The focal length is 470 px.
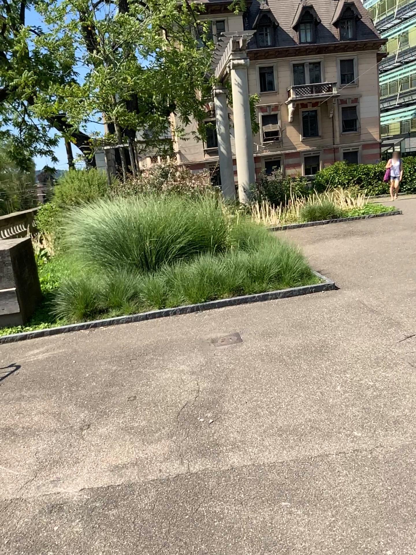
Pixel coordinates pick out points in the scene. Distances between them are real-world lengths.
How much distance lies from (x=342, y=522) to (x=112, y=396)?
75.9 inches

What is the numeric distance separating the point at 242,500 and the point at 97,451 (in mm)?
996

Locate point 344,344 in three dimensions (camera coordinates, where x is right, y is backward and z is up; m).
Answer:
(1.11, -3.74, -0.59)

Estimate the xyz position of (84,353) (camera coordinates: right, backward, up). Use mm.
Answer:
(-1152, -4375, -771)

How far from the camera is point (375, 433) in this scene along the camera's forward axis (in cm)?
249

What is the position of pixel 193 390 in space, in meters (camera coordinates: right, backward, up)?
(-0.10, -3.32, -0.85)

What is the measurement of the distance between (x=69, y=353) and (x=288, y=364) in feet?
6.95

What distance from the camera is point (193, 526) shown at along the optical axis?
2.03 m

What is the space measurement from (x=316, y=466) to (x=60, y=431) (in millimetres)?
1645

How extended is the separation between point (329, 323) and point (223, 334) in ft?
3.25

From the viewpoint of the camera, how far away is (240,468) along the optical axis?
238 cm

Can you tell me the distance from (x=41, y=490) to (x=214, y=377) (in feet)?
4.72

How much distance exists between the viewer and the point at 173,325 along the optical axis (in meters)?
4.96

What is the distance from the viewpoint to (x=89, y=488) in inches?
94.9

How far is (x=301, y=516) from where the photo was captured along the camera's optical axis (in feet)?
6.57

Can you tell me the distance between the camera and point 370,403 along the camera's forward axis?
279cm

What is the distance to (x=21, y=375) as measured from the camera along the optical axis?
4023 mm

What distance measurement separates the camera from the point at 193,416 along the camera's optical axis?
296cm
